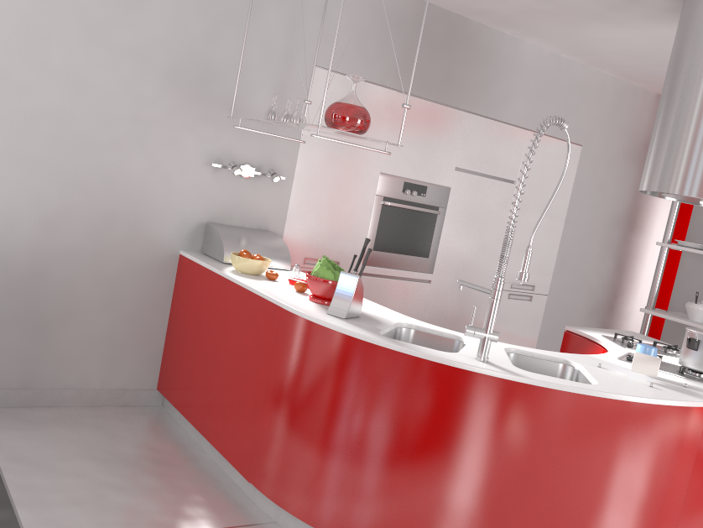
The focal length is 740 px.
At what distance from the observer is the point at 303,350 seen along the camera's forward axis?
295cm

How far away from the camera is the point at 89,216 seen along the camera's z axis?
148 inches

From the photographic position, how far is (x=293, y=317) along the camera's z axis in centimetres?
301

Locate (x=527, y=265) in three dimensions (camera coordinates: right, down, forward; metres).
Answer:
(0.65, 0.01, 2.73)

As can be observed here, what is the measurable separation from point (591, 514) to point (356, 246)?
2423mm

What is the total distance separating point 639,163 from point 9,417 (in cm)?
495

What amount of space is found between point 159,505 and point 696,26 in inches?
122

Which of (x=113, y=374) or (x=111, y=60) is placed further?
(x=113, y=374)

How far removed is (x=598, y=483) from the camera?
2633mm

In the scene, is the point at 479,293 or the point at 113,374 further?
the point at 479,293

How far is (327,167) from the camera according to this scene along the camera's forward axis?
4.46 meters

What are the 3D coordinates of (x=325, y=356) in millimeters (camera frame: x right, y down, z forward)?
(-101, 355, 2859)

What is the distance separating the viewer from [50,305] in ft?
12.3

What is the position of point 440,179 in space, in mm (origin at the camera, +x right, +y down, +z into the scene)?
(589, -563, 4949)

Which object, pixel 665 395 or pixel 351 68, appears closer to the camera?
pixel 665 395

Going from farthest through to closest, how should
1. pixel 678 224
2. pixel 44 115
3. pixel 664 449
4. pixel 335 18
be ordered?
pixel 678 224 → pixel 335 18 → pixel 44 115 → pixel 664 449

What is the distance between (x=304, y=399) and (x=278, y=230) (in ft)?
5.36

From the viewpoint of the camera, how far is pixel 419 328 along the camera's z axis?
3.18 metres

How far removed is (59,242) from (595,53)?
143 inches

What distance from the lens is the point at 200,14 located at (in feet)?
12.7

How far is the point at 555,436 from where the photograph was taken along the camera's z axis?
2588mm

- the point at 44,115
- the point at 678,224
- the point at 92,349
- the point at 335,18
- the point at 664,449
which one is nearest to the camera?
the point at 664,449

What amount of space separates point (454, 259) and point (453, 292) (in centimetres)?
24
